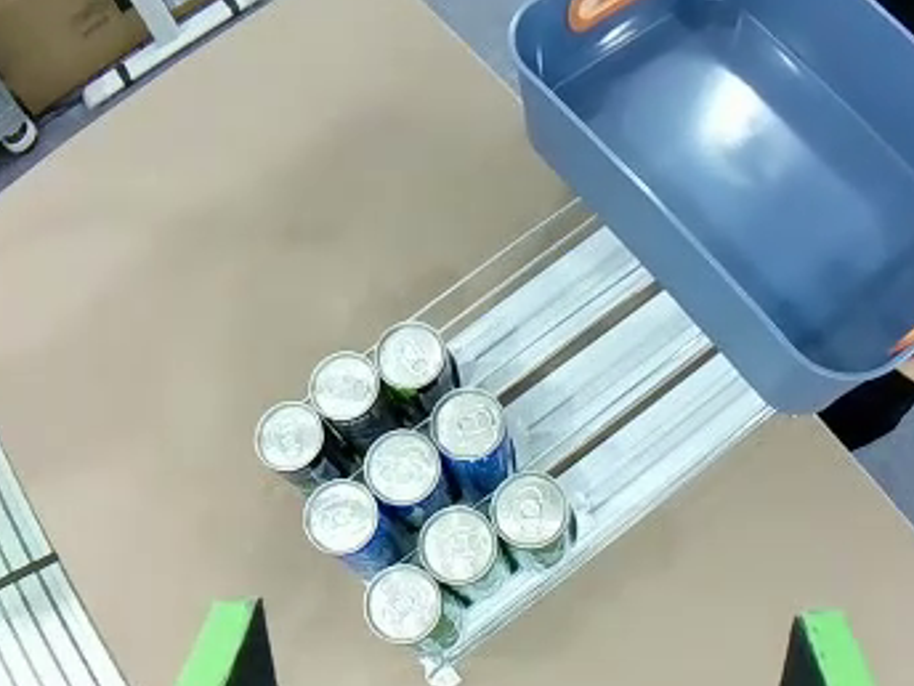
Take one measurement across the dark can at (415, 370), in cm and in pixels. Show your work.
Physical size ≈ 5.1 cm
Edge pixels: (386, 385), (450, 353)
Apparent size = √((450 − 386)² + (385 − 353)²) = 72 px
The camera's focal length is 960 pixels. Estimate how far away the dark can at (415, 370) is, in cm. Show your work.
Distance = focal length × physical size ÷ apparent size = 960 × 5.1 ÷ 72 = 68.0 cm
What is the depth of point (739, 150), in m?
0.59
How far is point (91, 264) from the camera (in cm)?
88.0
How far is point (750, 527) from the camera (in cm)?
74.4
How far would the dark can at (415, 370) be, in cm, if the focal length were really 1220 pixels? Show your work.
Distance = focal length × physical size ÷ apparent size = 1220 × 5.1 ÷ 72 = 86.4 cm
